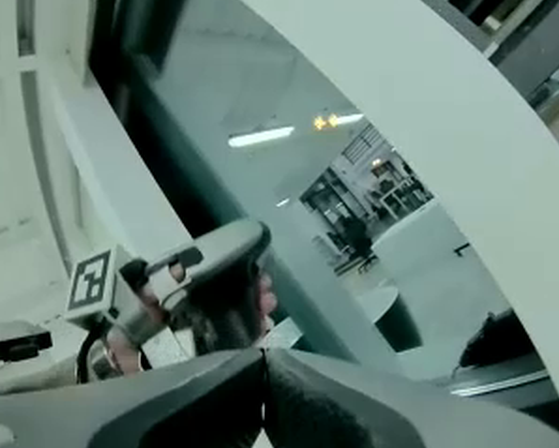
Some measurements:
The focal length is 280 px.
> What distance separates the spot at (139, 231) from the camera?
approximately 0.855m
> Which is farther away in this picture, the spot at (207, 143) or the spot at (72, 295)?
the spot at (207, 143)
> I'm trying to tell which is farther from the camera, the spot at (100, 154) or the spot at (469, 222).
the spot at (100, 154)
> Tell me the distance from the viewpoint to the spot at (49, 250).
approximately 2.634m
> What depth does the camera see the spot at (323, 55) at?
approximately 0.203m
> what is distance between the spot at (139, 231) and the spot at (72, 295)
approximately 0.693m
